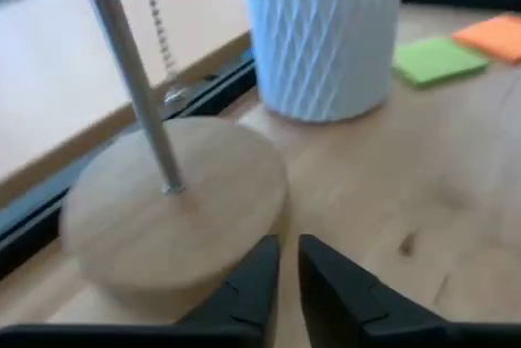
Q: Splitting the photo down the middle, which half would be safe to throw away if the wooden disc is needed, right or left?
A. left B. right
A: B
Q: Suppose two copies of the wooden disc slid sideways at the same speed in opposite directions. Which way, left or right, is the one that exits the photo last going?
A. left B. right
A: B
